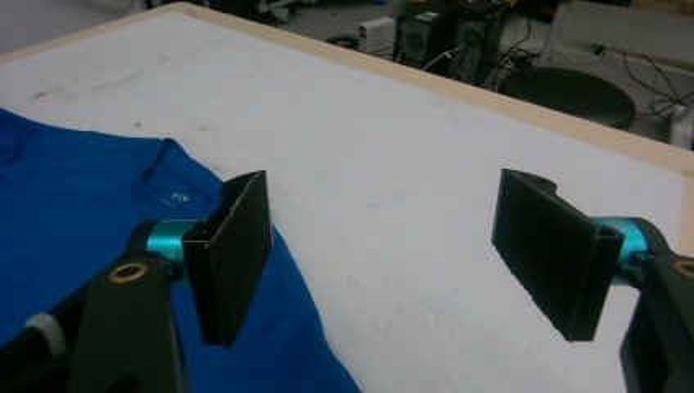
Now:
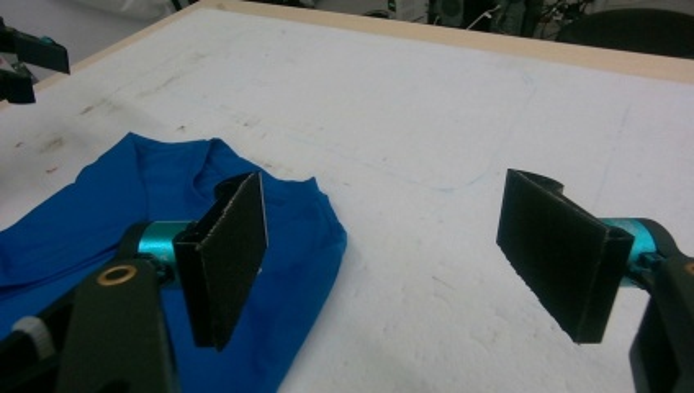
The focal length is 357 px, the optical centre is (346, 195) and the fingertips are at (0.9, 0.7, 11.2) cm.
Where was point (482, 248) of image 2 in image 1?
[392, 255]
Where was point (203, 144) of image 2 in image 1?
[156, 143]
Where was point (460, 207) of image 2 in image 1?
[380, 220]
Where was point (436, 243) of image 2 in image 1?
[355, 249]
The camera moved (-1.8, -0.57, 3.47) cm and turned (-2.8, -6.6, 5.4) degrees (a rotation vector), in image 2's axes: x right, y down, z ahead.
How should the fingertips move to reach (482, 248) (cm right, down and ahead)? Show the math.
Match in image 1: (392, 255)
Lens distortion: small
Without the rotation = (392, 255) rotated by (2.8, 6.6, -5.4) degrees = (439, 232)
Parallax in x = 439 - 482 = -43 px
Pixels from centre = 439 - 346 = 93 px
Depth = (focal length * move right - pixels from centre * move ahead) / parallax = (357 * (-1.8) - 93 * 3.47) / (-43) = (-642.6 - 322.71) / (-43) = -965.31 / (-43) = 22.4 cm
Right of the camera = (x - centre x) * depth / focal length = (482 - 346) * 22.4 / 357 = 8.5 cm
Down from the camera = (y - centre y) * depth / focal length = (248 - 195) * 22.4 / 357 = 3.3 cm
From the fingertips = (right, down, depth) - fingertips = (8.5, 3.3, 22.4) - (0.9, 0.7, 11.2) = (7.6, 2.6, 11.2) cm
If I closed now, would that point be between the fingertips? no
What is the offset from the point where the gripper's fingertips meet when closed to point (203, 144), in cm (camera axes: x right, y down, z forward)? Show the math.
Match in image 1: (156, 143)
Lens distortion: small
Without the rotation = (156, 143) rotated by (2.8, 6.6, -5.4) degrees = (200, 144)
Parallax in x = 200 - 203 = -3 px, too small to triangulate
Estimated depth ≈ 32.7 cm
Right of the camera = (x - centre x) * depth / focal length = (203 - 346) * 32.7 / 357 = -13.1 cm
Down from the camera = (y - centre y) * depth / focal length = (144 - 195) * 32.7 / 357 = -4.7 cm
From the fingertips = (right, down, depth) - fingertips = (-13.1, -4.7, 32.7) - (0.9, 0.7, 11.2) = (-14.0, -5.4, 21.5) cm
If I closed now, would that point be between the fingertips? no
